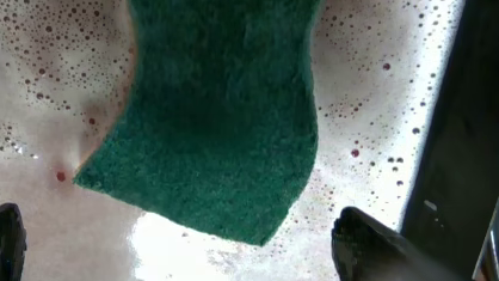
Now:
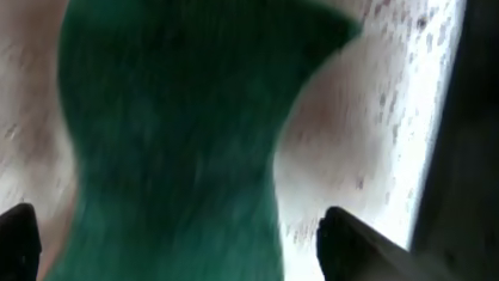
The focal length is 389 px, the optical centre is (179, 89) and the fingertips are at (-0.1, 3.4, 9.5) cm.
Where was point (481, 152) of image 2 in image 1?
out of view
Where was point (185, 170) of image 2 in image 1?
[237, 28]
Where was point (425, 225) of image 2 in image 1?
[446, 101]
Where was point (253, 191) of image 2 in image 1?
[294, 56]
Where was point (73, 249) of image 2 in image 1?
[132, 108]
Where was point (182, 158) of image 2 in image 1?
[234, 17]
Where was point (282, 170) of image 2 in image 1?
[317, 50]
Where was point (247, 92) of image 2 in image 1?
out of view
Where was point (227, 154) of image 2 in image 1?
[272, 18]
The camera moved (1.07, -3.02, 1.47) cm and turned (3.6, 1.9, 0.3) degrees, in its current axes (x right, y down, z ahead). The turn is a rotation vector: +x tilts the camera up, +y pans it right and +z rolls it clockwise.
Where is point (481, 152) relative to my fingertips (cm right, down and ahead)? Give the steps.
Same point in image 1: out of view, so can't triangulate
Depth ≈ 11.0 cm
Right of the camera ≈ 8.7 cm
Down from the camera ≈ 1.8 cm
From the fingertips = (right, down, depth) - fingertips = (8.7, 1.8, 11.0) - (-0.1, 3.4, 9.5) = (8.8, -1.6, 1.5) cm
Is that point where the fingertips would close? no
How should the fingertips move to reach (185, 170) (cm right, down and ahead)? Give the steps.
Same point in image 1: (237, 28)
Lens distortion: small
Corrected for the turn = (237, 28) rotated by (-3.6, -1.9, -0.3) degrees = (223, 53)
Disparity in y = 53 - 170 = -117 px
Pixels from centre = 53 - 89 = -36 px
Depth = (focal length · move down - pixels from centre · move ahead) / disparity = (389 · (-3.02) - (-36) · 1.47) / (-117) = (-1174.78 - (-52.92)) / (-117) = -1121.86 / (-117) = 9.6 cm
Right of the camera = (x - centre x) · depth / focal length = (185 - 179) · 9.6 / 389 = 0.1 cm
Down from the camera = (y - centre y) · depth / focal length = (170 - 89) · 9.6 / 389 = 2.0 cm
From the fingertips = (right, down, depth) - fingertips = (0.1, 2.0, 9.6) - (-0.1, 3.4, 9.5) = (0.2, -1.4, 0.1) cm
Is that point where the fingertips would close? maybe
